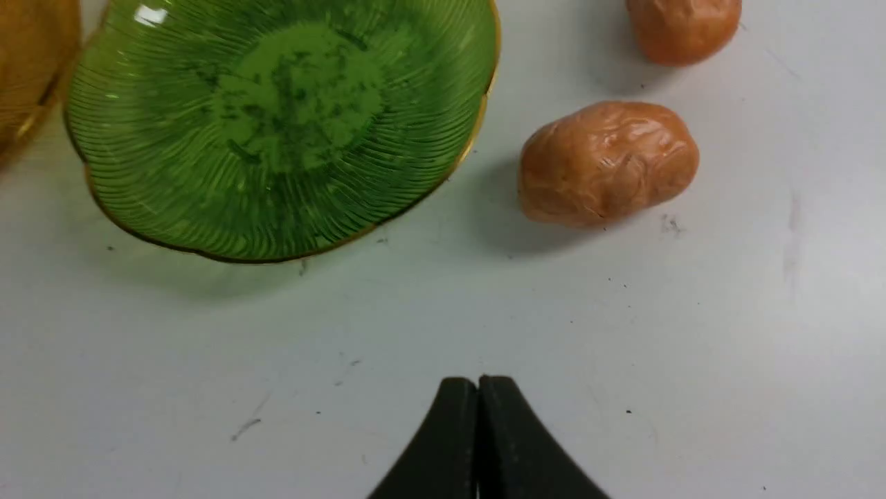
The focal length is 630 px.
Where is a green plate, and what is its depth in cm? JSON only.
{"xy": [276, 125], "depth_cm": 39.2}
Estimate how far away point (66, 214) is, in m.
0.383
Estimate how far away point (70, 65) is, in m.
0.371
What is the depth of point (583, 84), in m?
0.391
